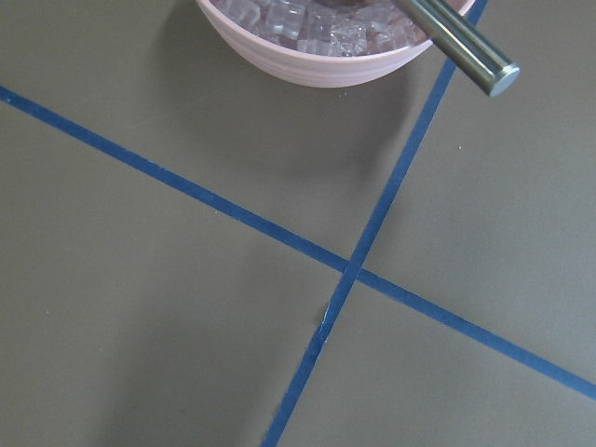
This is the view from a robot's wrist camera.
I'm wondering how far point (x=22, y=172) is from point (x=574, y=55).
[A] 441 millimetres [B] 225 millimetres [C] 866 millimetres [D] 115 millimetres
A
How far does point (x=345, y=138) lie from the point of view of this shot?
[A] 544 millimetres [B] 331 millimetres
B
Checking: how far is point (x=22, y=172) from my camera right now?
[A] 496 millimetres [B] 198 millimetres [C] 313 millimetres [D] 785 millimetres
C
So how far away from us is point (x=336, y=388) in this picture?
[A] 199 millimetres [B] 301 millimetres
B
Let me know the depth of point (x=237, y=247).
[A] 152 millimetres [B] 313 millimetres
B
